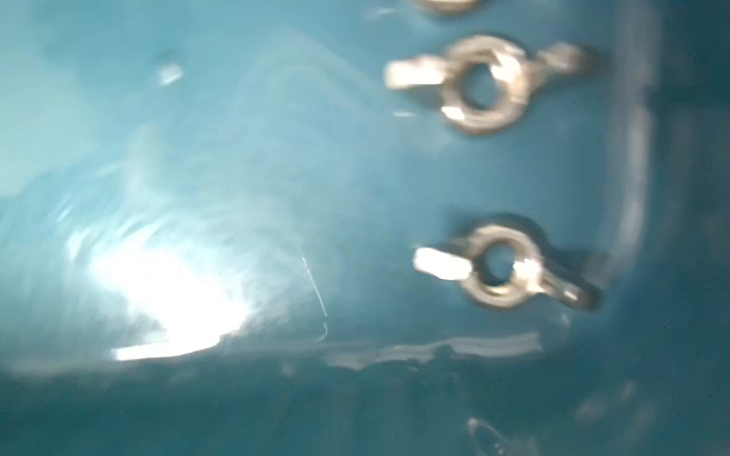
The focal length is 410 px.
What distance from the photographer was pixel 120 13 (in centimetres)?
10.9

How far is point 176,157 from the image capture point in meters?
0.11

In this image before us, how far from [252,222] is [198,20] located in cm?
4.6

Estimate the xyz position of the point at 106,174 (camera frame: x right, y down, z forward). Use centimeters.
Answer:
(-6.7, -1.2, 11.5)

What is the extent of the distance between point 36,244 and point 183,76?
0.193 ft

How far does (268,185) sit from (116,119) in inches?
1.59

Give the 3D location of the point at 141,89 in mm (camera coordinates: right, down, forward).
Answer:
(-55, -31, 112)

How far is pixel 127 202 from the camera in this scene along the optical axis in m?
0.12

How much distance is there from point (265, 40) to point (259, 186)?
33mm

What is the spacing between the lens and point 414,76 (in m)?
0.10

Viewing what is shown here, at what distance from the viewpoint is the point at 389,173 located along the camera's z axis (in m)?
0.11

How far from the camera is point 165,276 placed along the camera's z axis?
0.384ft

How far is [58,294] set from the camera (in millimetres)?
121

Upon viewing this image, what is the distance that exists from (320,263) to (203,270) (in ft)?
0.10

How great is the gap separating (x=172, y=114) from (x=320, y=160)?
3.8 centimetres

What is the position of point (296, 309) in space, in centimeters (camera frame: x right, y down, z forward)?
(-1.9, 2.2, 11.9)

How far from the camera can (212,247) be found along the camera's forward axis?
11.6cm

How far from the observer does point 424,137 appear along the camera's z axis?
0.10 meters
